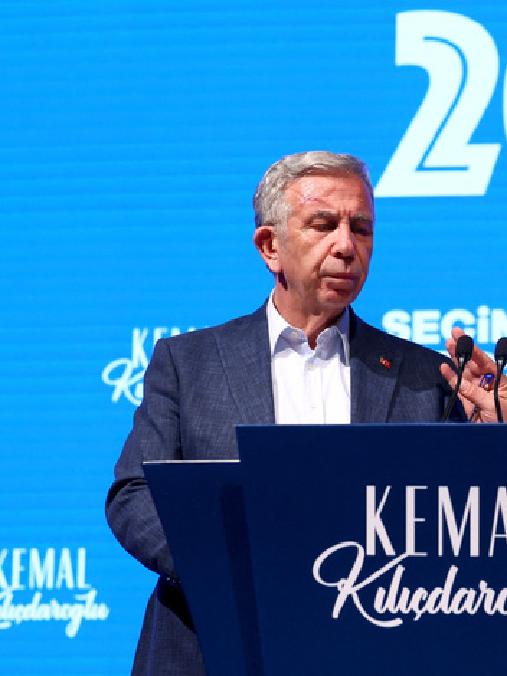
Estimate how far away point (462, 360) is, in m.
4.257
